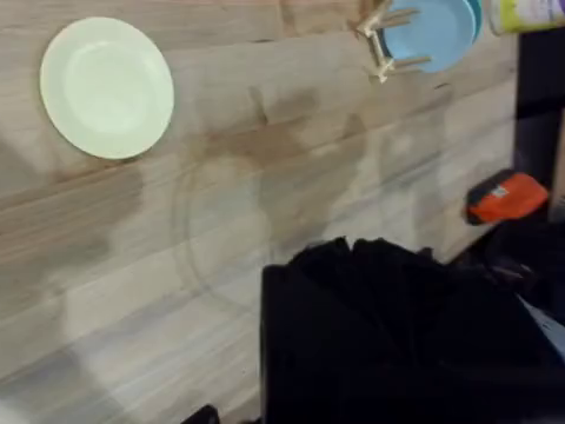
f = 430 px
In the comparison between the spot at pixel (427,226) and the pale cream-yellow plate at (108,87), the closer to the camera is the pale cream-yellow plate at (108,87).
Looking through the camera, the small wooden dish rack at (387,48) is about 61.5 cm away.
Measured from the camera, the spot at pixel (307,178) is 55.1 cm away.
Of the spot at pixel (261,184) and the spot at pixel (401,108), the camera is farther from the spot at pixel (401,108).
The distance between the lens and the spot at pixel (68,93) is 33.5 cm.
